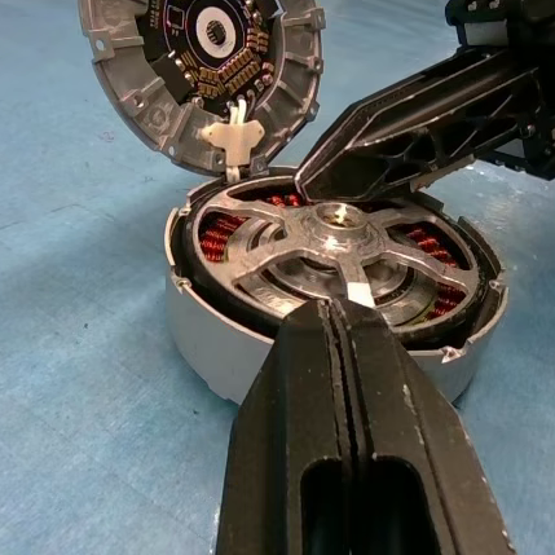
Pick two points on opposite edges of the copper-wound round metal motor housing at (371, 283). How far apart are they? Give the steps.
Actual size ≈ 8.5 cm
Edge pixels: (167, 285), (502, 283)
Apparent size = √((502 - 167)² + (285 - 283)²) = 335 px
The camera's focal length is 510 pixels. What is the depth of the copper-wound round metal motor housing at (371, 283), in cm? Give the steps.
Distance from the camera = focal length · actual size / apparent size = 510 · 8.5 / 335 = 12.9 cm
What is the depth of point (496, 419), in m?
0.142
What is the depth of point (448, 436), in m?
0.064
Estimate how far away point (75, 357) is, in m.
0.140
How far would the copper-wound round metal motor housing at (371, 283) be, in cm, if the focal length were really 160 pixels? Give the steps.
Distance from the camera = focal length · actual size / apparent size = 160 · 8.5 / 335 = 4.1 cm
